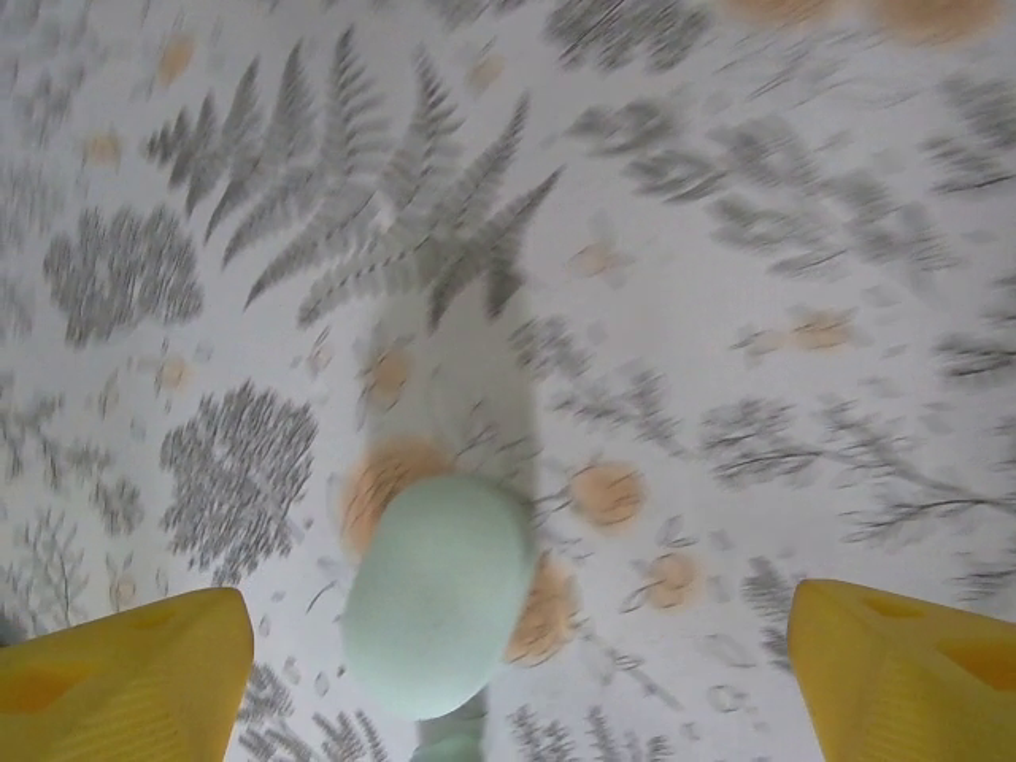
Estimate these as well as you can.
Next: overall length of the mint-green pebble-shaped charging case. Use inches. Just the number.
2.4
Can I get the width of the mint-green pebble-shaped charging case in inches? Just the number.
1.7
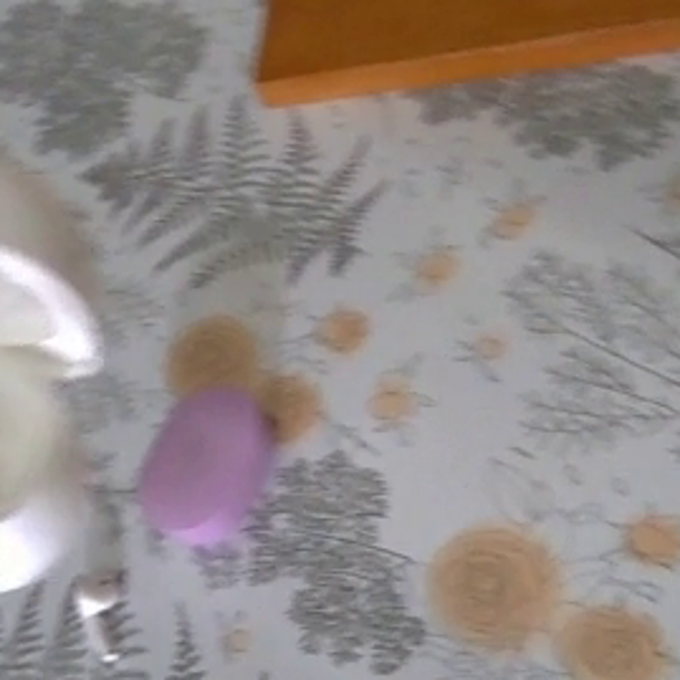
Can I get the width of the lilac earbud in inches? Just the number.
1.7
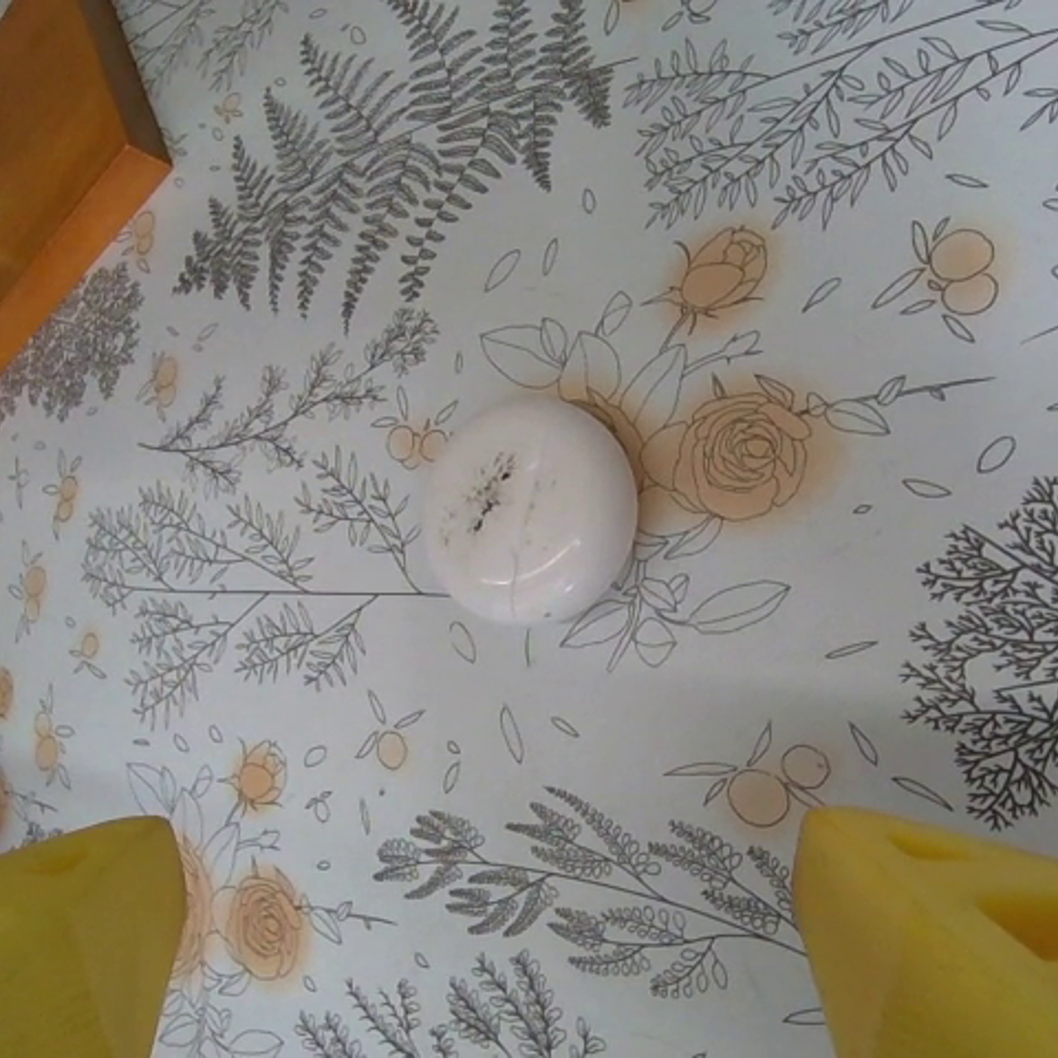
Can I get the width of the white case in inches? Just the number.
1.9
